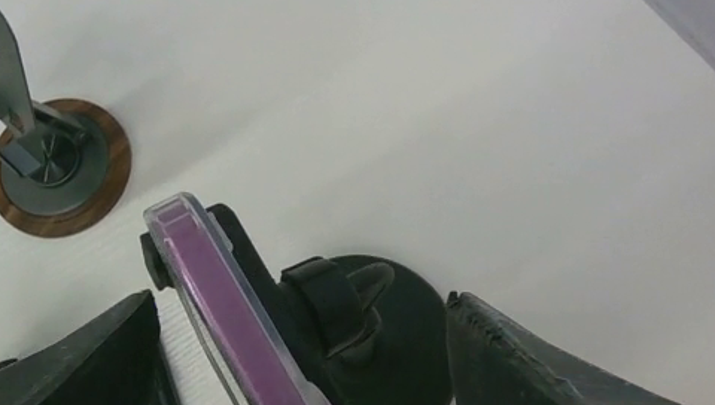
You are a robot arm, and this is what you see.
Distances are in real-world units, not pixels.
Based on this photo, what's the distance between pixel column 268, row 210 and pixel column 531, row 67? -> 189 mm.
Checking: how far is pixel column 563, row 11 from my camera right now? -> 433 mm.
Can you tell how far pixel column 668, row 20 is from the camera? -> 428 mm.
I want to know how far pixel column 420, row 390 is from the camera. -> 343 mm.
